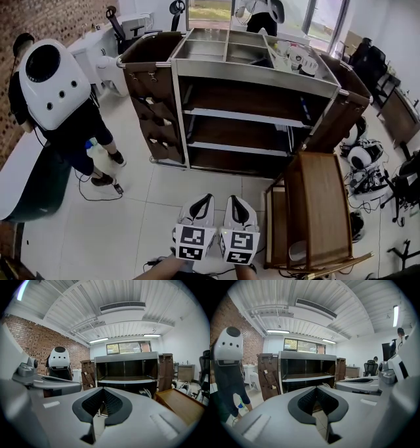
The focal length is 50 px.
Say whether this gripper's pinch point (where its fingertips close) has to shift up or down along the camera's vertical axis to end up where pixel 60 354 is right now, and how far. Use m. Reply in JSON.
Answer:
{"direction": "up", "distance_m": 0.165}

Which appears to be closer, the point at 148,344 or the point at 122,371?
the point at 122,371

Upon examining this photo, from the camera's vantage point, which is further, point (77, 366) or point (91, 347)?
point (91, 347)

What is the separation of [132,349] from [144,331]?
1526 millimetres

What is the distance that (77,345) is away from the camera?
264.8cm

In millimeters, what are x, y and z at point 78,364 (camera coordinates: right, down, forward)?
(-1507, 115, 2722)

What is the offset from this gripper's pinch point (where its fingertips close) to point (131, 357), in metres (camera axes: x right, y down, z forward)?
(0.291, -0.105, 0.374)

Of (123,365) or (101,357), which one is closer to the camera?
(101,357)

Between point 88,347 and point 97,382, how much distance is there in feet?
12.132

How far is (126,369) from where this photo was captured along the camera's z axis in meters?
0.885

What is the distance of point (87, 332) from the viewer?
2.450 m

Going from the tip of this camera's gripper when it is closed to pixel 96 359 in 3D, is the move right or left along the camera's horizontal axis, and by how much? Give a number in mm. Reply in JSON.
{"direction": "left", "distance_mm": 89}

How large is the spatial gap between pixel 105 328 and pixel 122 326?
942 millimetres

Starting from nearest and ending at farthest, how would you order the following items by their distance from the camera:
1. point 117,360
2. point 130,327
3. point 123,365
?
point 117,360 → point 123,365 → point 130,327

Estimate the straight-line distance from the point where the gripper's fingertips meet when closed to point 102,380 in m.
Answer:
0.541

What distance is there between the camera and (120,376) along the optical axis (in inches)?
32.33

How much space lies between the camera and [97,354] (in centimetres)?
375.7

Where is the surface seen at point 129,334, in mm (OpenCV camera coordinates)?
(1728, -1916, 2884)

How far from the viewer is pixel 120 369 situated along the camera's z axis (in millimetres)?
923

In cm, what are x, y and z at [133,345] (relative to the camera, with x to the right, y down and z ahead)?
(215.4, -129.0, 325.8)

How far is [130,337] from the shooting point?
2990 mm

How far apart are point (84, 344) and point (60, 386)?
3.643 metres

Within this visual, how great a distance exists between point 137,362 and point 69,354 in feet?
9.000

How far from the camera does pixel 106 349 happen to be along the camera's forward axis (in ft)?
11.946

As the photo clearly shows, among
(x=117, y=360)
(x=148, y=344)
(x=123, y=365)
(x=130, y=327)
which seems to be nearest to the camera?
(x=117, y=360)

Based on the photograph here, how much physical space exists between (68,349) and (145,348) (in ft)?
15.938

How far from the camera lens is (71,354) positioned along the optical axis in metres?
2.315
